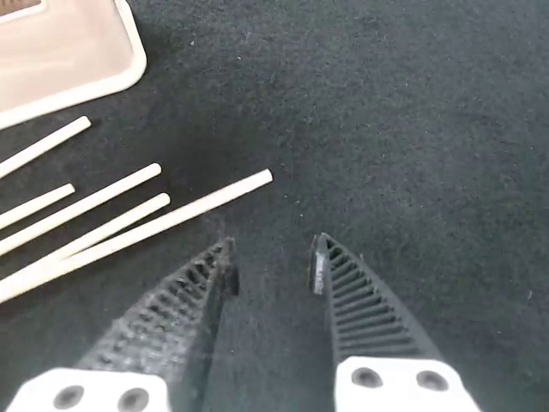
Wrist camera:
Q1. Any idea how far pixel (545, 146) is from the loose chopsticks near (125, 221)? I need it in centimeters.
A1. around 20.6 cm

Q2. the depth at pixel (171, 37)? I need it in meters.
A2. around 0.225 m

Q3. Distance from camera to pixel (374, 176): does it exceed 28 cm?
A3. no

